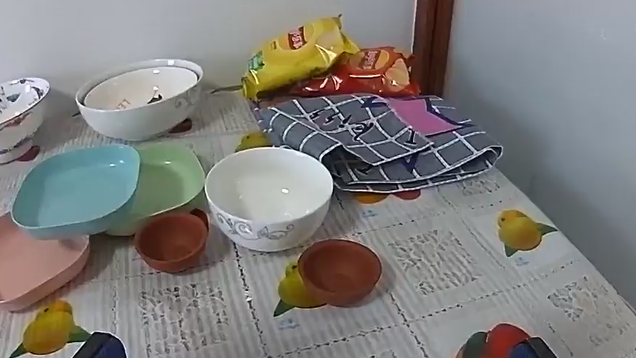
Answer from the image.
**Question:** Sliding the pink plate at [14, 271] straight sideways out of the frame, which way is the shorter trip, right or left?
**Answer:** Left.

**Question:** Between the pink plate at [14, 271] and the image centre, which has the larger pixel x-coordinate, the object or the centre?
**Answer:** The centre.

